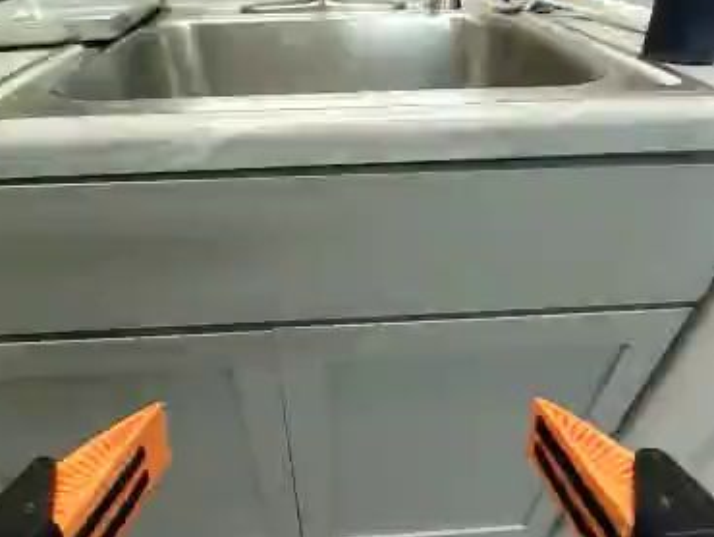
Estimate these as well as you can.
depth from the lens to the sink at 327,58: Somewhere near 0.757 m.
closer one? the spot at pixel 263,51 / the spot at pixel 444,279 The spot at pixel 444,279 is nearer the lens.
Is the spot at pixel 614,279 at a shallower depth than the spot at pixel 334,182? No
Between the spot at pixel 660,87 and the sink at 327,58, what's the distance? It comes to 0.500 m.
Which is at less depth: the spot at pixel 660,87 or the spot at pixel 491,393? The spot at pixel 660,87 is nearer the lens.
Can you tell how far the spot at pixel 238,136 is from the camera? Its depth is about 0.349 m.
